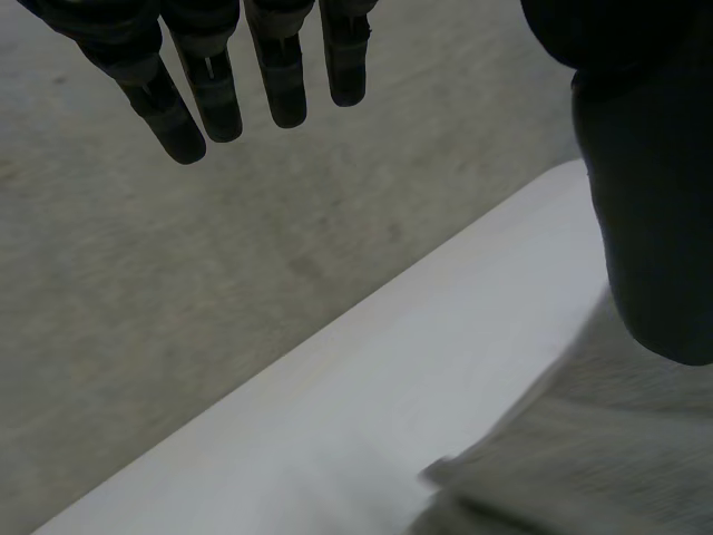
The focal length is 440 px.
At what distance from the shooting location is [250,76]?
26.77 inches

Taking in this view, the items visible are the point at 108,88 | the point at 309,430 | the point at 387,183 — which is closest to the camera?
the point at 309,430

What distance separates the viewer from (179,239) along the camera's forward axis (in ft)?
2.08

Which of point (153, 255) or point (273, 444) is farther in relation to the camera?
point (153, 255)

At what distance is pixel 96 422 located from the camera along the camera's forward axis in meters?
0.58

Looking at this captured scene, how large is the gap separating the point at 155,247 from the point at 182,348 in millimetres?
149

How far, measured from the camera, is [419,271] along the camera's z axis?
750mm

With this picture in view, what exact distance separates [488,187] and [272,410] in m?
0.62

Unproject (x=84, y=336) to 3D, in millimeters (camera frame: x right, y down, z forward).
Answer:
(-366, 87, 580)

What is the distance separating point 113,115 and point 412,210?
0.50 m

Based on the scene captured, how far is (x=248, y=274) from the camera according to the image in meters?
0.68

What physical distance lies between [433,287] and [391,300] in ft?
0.25

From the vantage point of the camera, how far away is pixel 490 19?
2.938 ft

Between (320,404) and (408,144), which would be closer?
(320,404)

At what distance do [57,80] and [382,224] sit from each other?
0.52m

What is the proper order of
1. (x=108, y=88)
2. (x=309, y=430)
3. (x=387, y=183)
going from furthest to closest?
(x=387, y=183), (x=108, y=88), (x=309, y=430)

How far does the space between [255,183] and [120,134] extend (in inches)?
7.66

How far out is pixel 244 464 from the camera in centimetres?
44.9

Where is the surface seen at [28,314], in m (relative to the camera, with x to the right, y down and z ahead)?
(-0.421, 0.056, 0.554)

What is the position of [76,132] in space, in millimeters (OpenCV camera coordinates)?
(-375, -186, 578)

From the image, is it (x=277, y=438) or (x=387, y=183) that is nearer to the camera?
(x=277, y=438)

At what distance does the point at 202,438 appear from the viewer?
558 millimetres

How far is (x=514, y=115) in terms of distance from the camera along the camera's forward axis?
3.025 ft
